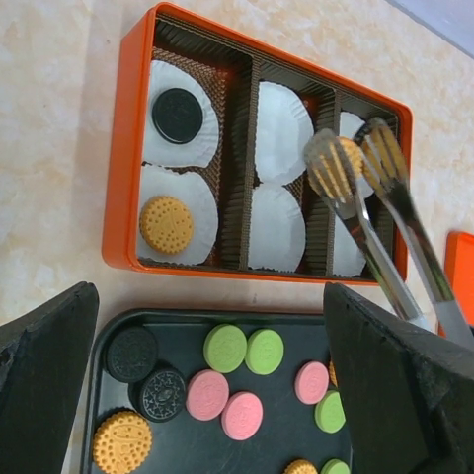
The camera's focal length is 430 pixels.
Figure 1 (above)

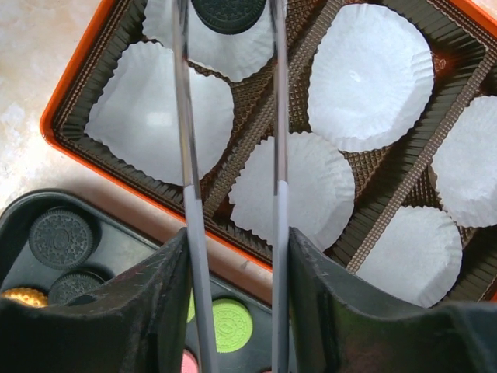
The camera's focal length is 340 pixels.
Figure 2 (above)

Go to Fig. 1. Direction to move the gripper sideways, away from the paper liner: right.
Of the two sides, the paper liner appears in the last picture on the right.
